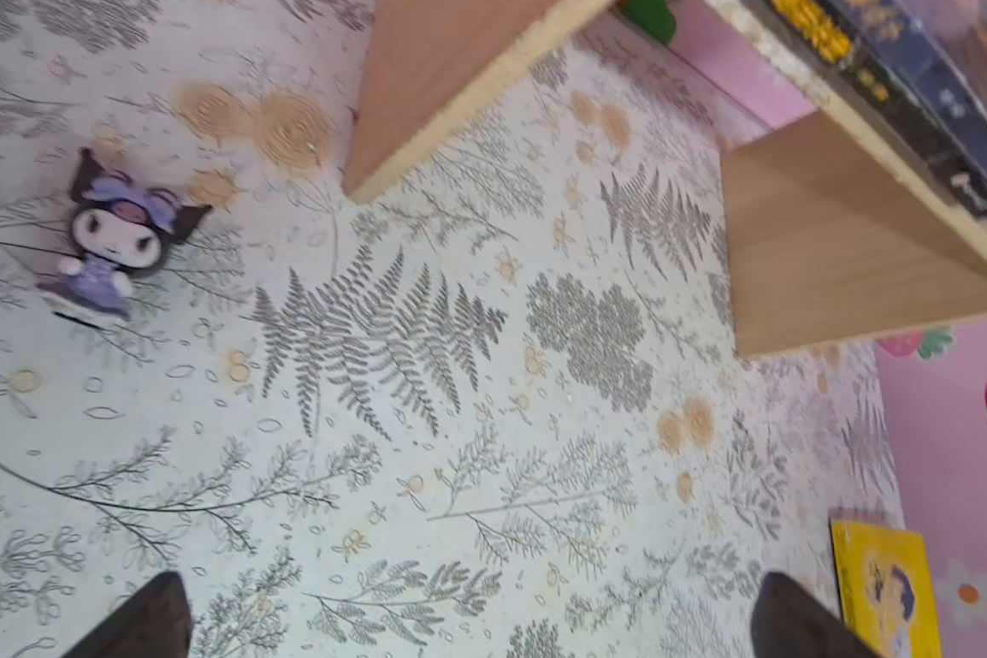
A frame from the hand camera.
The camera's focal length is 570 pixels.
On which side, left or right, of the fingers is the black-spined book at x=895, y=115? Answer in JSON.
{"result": "right"}
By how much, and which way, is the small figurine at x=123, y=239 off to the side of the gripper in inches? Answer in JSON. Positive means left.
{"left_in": 5.2}
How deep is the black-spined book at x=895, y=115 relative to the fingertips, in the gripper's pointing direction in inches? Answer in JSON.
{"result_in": 6.0}
